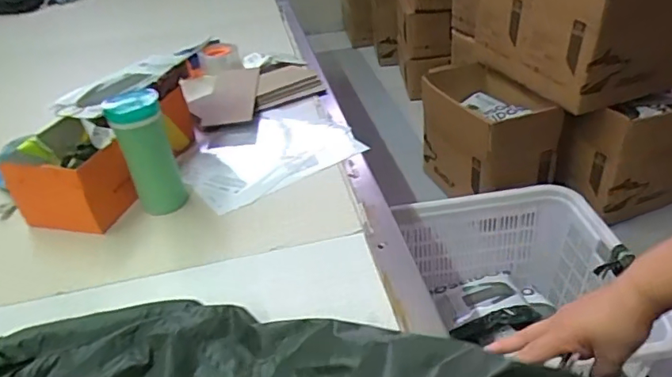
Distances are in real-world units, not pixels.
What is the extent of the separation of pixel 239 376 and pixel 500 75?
1.926 m

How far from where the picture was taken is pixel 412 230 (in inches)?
60.92

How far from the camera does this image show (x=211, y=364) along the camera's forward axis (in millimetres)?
516

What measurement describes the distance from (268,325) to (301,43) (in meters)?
1.067

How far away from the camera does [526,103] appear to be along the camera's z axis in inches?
88.36

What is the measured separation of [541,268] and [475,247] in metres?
0.226

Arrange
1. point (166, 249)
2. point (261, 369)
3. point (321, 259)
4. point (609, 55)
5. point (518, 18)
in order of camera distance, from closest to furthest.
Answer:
point (261, 369) < point (321, 259) < point (166, 249) < point (609, 55) < point (518, 18)

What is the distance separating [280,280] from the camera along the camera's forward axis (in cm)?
65.1

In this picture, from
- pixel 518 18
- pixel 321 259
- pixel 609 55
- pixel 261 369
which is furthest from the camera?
pixel 518 18

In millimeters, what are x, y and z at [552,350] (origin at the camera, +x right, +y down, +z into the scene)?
(202, 151, 480)

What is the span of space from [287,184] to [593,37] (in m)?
1.497

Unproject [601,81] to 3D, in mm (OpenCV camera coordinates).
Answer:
(965, -391, 1876)

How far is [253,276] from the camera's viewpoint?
2.144 feet

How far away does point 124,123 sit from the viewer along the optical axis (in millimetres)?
705

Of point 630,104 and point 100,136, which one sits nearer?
point 100,136

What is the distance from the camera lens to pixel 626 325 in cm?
46.1

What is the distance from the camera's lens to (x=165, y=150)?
75.7cm

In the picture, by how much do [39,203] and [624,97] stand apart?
2.040 m

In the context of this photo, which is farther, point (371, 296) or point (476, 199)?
point (476, 199)

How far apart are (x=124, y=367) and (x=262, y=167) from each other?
645 mm

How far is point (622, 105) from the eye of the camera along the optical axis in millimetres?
1986

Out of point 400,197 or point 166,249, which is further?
point 400,197

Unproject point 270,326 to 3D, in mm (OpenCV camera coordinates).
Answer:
(-68, 143, 533)
